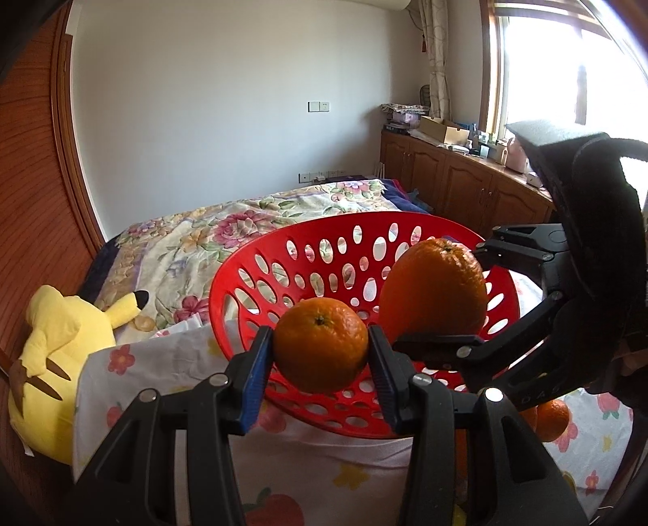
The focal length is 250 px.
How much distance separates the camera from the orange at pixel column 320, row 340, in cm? about 9.6 cm
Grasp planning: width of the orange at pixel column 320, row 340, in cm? about 4.1 cm
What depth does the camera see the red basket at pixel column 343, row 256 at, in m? about 0.281 m
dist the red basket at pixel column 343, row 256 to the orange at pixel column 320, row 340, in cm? about 19.1 cm
